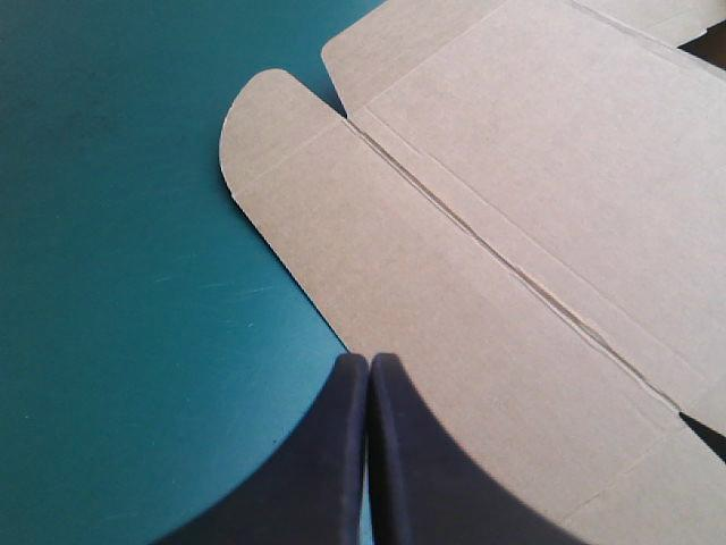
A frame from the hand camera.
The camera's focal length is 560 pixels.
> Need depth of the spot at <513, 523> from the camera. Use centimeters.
6.3 cm.
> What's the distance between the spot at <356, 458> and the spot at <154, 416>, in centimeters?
22.9 cm.
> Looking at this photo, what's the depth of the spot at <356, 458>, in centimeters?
8.1 cm.
